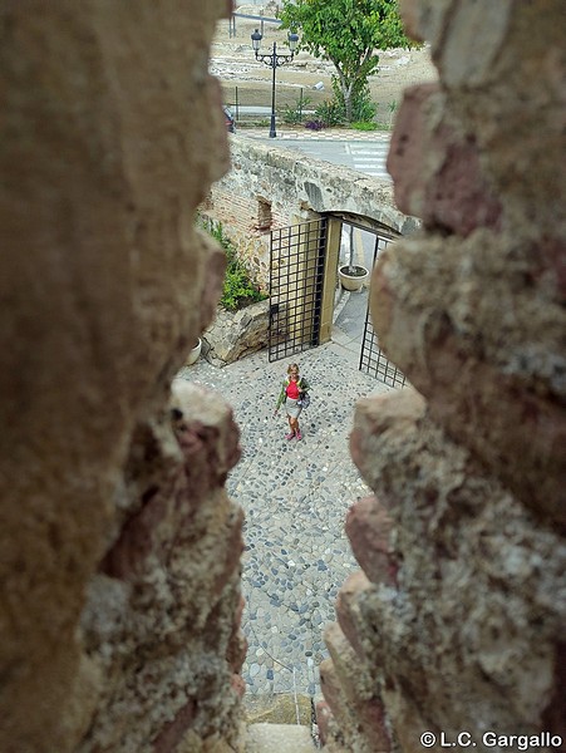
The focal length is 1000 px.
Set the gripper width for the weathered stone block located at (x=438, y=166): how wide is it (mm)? 130 mm
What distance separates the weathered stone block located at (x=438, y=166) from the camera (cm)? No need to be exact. 141 cm
